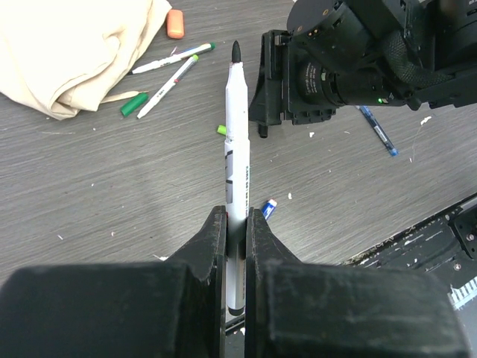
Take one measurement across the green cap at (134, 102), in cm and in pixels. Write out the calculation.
Physical span ≈ 4.2 cm
Opposite edges: (122, 113), (146, 93)
Apparent span = √((146 − 122)² + (113 − 93)²) = 31 px
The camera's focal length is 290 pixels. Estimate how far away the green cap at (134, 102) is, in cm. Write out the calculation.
Depth = focal length × physical span ÷ apparent span = 290 × 4.2 ÷ 31 = 39.3 cm
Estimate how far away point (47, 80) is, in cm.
31.6
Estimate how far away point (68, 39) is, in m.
0.344
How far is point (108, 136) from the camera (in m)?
0.373
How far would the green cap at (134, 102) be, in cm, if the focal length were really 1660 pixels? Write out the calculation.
Depth = focal length × physical span ÷ apparent span = 1660 × 4.2 ÷ 31 = 224.9 cm
